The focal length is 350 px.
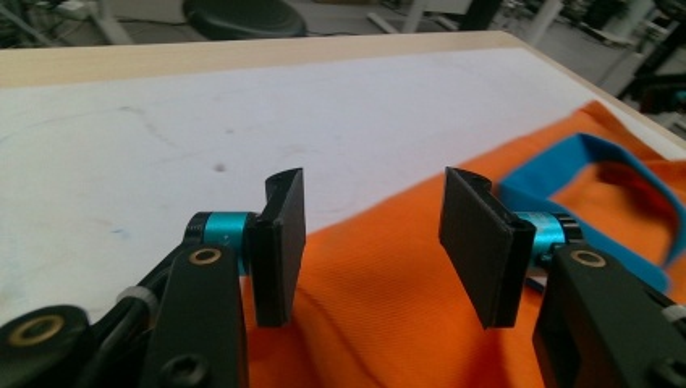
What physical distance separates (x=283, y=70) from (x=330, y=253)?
17.8cm

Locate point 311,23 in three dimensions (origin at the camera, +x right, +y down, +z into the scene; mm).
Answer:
(-186, -1001, 2049)

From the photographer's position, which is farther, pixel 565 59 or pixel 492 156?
pixel 565 59

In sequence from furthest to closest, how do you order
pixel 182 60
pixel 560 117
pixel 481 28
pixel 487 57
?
pixel 481 28
pixel 487 57
pixel 560 117
pixel 182 60

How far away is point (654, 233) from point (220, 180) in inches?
11.70

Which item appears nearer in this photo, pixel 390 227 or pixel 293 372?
pixel 293 372

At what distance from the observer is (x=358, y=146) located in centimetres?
24.1

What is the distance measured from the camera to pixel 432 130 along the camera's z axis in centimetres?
28.5

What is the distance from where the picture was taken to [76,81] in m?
0.21

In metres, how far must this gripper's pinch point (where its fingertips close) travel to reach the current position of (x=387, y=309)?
0.07

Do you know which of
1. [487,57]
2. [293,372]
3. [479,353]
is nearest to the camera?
[293,372]

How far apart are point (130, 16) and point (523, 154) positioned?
1796mm

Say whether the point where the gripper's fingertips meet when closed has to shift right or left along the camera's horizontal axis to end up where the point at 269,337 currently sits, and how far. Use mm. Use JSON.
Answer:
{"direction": "left", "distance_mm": 36}

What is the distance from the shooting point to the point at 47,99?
0.19 m

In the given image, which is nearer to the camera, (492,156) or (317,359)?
(317,359)

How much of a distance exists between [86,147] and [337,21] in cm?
226.2

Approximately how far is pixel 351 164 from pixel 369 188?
2.2 cm

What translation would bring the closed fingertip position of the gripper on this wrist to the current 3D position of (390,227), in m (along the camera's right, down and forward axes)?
(0.015, 0.015, 0.072)

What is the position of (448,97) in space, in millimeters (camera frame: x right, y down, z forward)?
(101, -92, 335)

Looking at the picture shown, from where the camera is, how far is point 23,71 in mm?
202

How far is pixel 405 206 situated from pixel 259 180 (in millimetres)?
83

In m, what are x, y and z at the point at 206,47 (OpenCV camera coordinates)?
(-0.107, -0.114, 0.272)

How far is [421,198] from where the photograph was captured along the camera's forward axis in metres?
0.21

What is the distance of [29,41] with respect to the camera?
3.660 feet

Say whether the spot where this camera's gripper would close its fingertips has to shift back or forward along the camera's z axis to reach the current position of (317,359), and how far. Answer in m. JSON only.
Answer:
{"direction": "forward", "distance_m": 0.022}

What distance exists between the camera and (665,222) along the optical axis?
26.0 cm

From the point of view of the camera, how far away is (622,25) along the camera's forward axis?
134.53 inches
